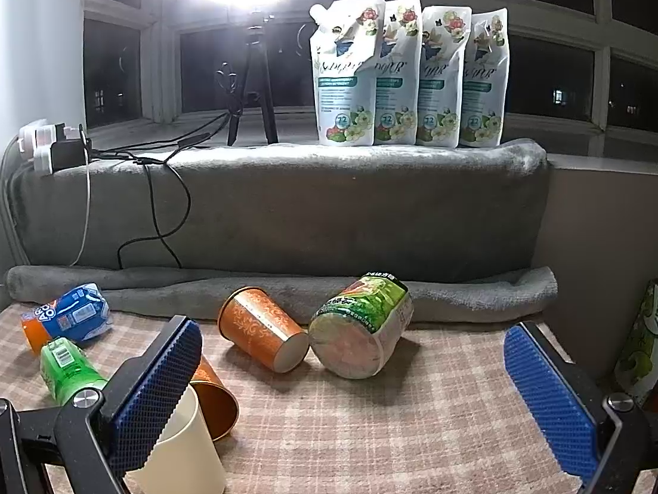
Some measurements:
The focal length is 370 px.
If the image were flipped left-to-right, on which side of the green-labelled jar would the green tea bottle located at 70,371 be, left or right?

Right.

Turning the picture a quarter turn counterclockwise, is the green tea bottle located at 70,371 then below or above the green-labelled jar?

Below.

